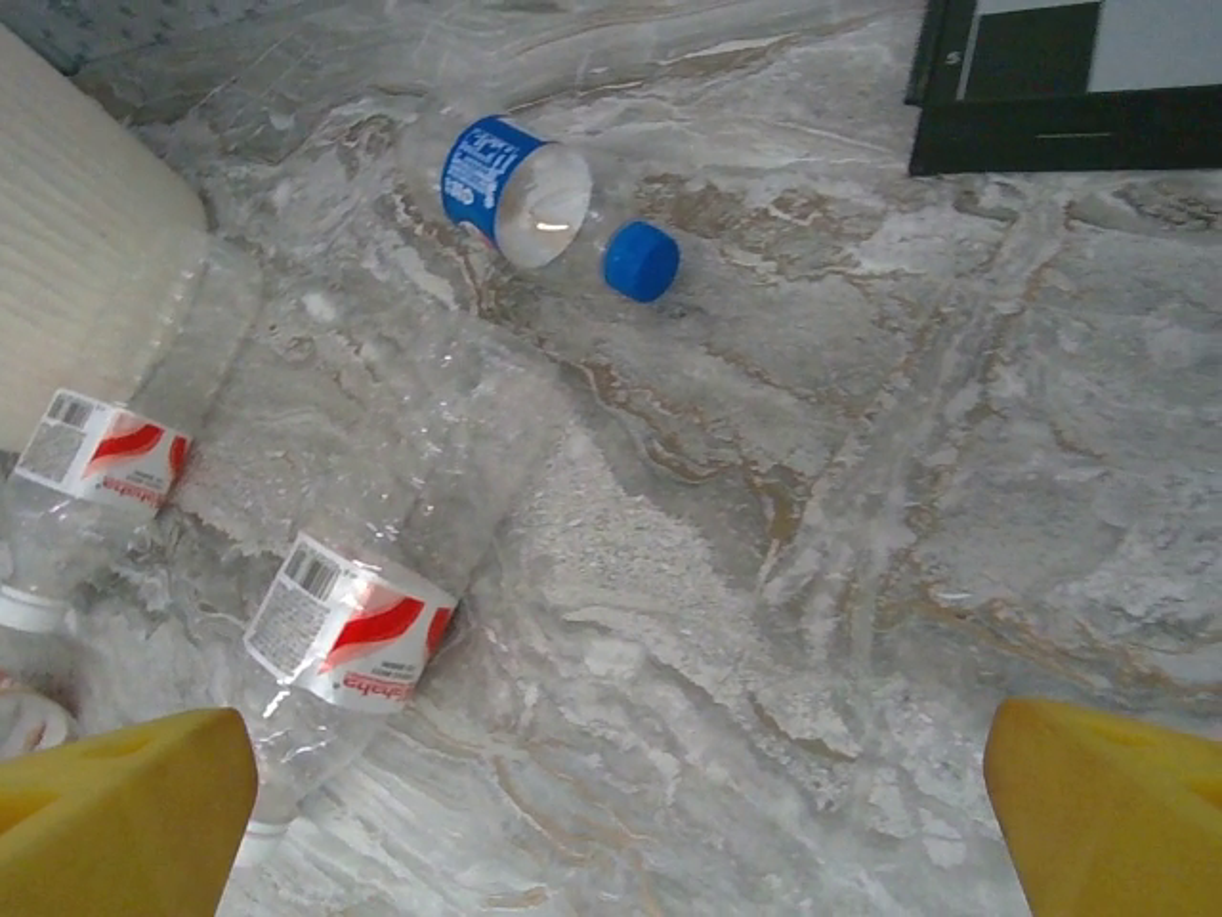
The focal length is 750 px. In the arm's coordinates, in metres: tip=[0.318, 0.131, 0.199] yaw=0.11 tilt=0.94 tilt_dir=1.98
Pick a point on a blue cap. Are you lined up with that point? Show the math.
Blue cap: at (642, 253)
Spot straight below the gripper: (829, 778)
Offset right in the picture ~ -0.040 m
Offset up in the picture ~ 0.194 m
Picture right, in the arm's axes = (cos(yaw), sin(yaw)) = (cos(0.11), sin(0.11)) = (0.994, 0.110)
Picture up, in the arm's axes = (-sin(yaw), cos(yaw)) = (-0.110, 0.994)
Move = offset right * picture right + offset up * picture up = -0.040 * (0.994, 0.110) + 0.194 * (-0.110, 0.994) = (-0.061, 0.188) m
Target = tip + move = (0.318, 0.131) + (-0.061, 0.188) = (0.257, 0.319) m
Distance to move = sqrt((-0.061)**2 + 0.188**2) = 0.198 m
Lined up (within 0.02 m)? 0.198 >= 0.02, so no
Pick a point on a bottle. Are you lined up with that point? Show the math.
Bottle: at (100, 467)
Spot straight below the gripper: (829, 778)
Offset right in the picture ~ -0.330 m
Offset up in the picture ~ 0.151 m
Picture right, in the arm's axes = (cos(yaw), sin(yaw)) = (cos(0.11), sin(0.11)) = (0.994, 0.110)
Picture up, in the arm's axes = (-sin(yaw), cos(yaw)) = (-0.110, 0.994)
Move = offset right * picture right + offset up * picture up = -0.330 * (0.994, 0.110) + 0.151 * (-0.110, 0.994) = (-0.345, 0.114) m
Target = tip + move = (0.318, 0.131) + (-0.345, 0.114) = (-0.027, 0.245) m
Distance to move = sqrt((-0.345)**2 + 0.114**2) = 0.363 m
Lined up (within 0.02 m)? 0.363 >= 0.02, so no
